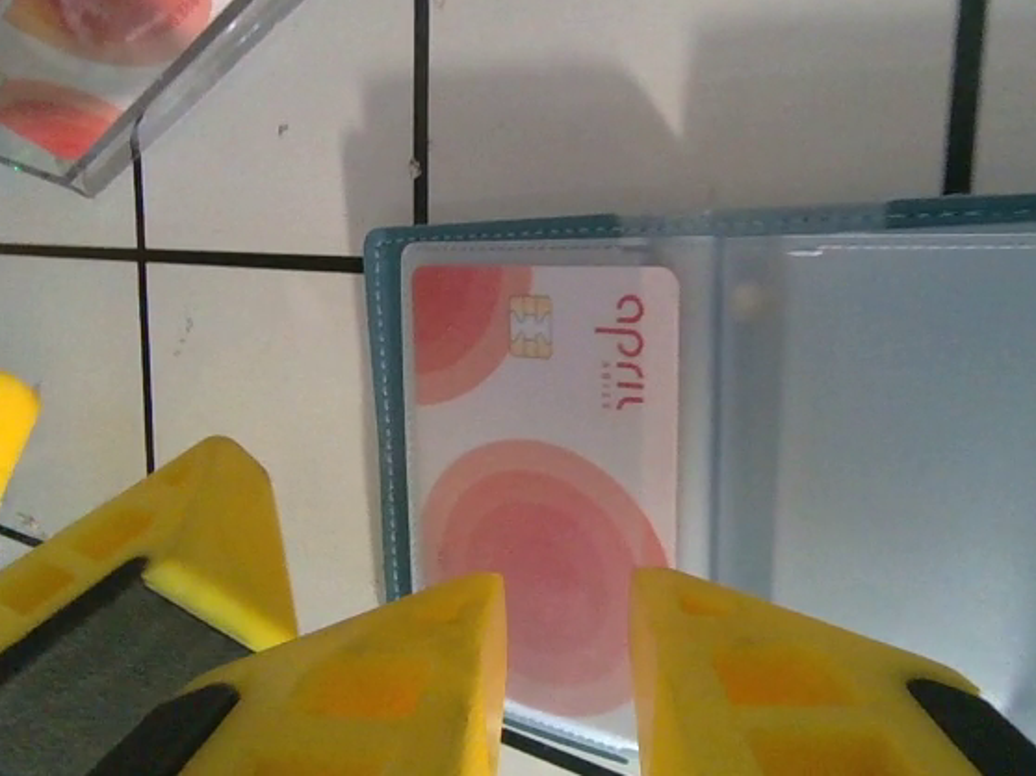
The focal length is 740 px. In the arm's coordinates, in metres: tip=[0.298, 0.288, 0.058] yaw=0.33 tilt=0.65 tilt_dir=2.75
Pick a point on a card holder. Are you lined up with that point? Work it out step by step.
Card holder: at (921, 442)
Going straight down, the gripper lands at: (671, 528)
Gap right in the image ~ 0.037 m
Gap up in the image ~ 0.017 m
Image right, in the arm's axes = (cos(yaw), sin(yaw)) = (cos(0.33), sin(0.33)) = (0.946, 0.324)
Image up, in the arm's axes = (-sin(yaw), cos(yaw)) = (-0.324, 0.946)
Move = gap right * image right + gap up * image up = 0.037 * (0.946, 0.324) + 0.017 * (-0.324, 0.946) = (0.029, 0.028) m
Target = tip + move = (0.298, 0.288) + (0.029, 0.028) = (0.327, 0.316) m
Length of the move = sqrt(0.029**2 + 0.028**2) = 0.040 m
Lined up (within 0.02 m)? 0.040 >= 0.02, so no
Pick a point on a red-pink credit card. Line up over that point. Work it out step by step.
Red-pink credit card: at (541, 442)
Going straight down, the gripper lands at: (671, 528)
Gap right in the image ~ -0.025 m
Gap up in the image ~ 0.013 m
Image right, in the arm's axes = (cos(yaw), sin(yaw)) = (cos(0.33), sin(0.33)) = (0.946, 0.324)
Image up, in the arm's axes = (-sin(yaw), cos(yaw)) = (-0.324, 0.946)
Move = gap right * image right + gap up * image up = -0.025 * (0.946, 0.324) + 0.013 * (-0.324, 0.946) = (-0.028, 0.004) m
Target = tip + move = (0.298, 0.288) + (-0.028, 0.004) = (0.270, 0.292) m
Length of the move = sqrt((-0.028)**2 + 0.004**2) = 0.028 m
Lined up before moving (within 0.02 m)? 0.028 >= 0.02, so no
